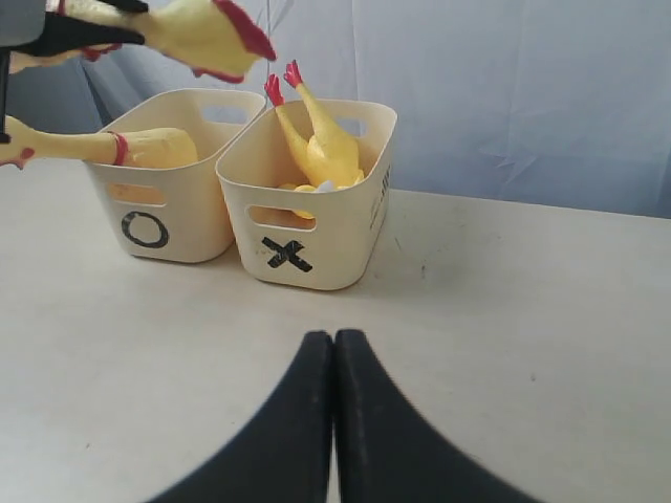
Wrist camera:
What distance is the spot at pixel 532,146 from the camera at?
A) 55.2 cm
B) 80.7 cm
C) 37.8 cm
D) 25.8 cm
Answer: B)
Tell me the distance from the viewpoint to the spot at pixel 169,131.
A) 66.6 cm
B) 101.9 cm
Answer: A)
For this photo, is the spot at pixel 360,391 or the spot at pixel 637,116 closer to the camera?
A) the spot at pixel 637,116
B) the spot at pixel 360,391
Answer: B)
Ranking the spot at pixel 176,66 and the spot at pixel 76,141 by distance from the camera, which comes out farther?
A) the spot at pixel 76,141
B) the spot at pixel 176,66
Answer: B)
Guess how far the spot at pixel 550,342 is from the lens.
A) 112.8 cm
B) 10.9 cm
C) 51.8 cm
D) 23.8 cm
Answer: C)
What distance is there between the spot at pixel 550,342 and the spot at pixel 169,131?
A) 51.1 cm
B) 223.2 cm
C) 106.8 cm
Answer: A)
